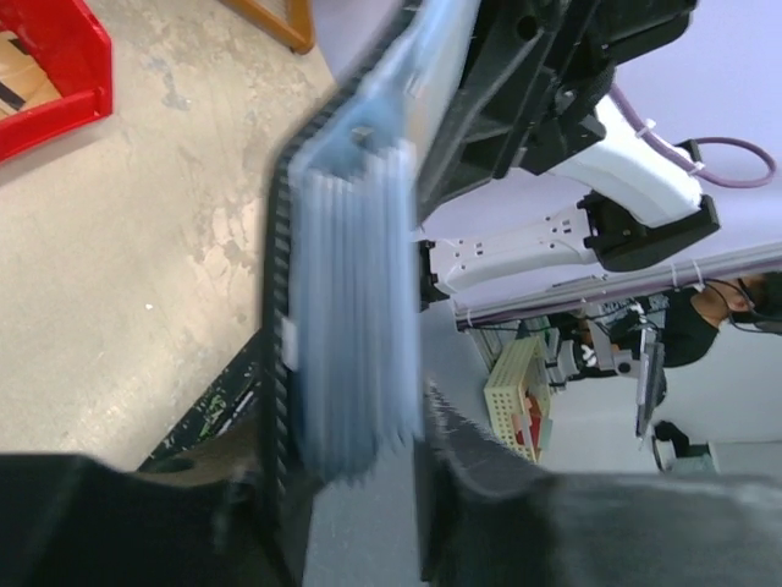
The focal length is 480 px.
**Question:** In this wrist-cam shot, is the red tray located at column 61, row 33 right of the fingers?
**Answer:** No.

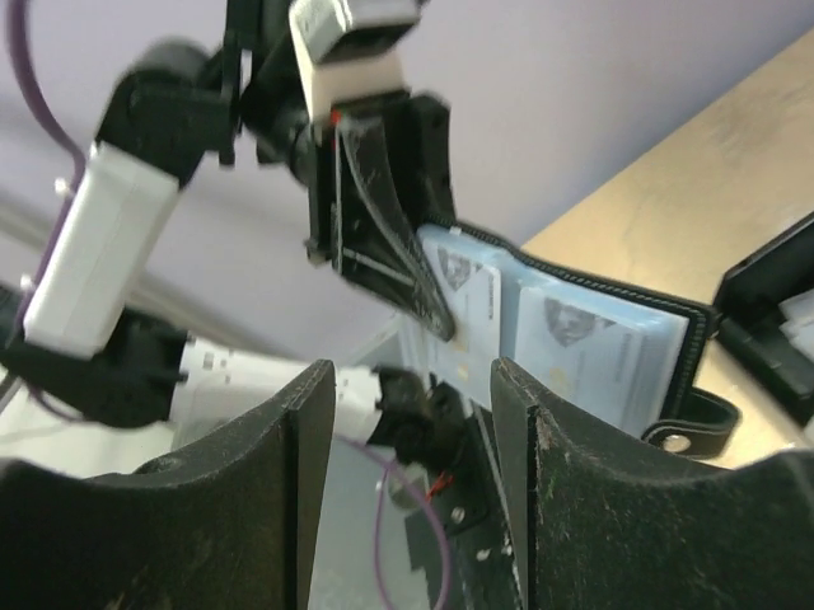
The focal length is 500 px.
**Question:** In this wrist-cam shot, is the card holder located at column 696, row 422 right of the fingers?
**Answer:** Yes.

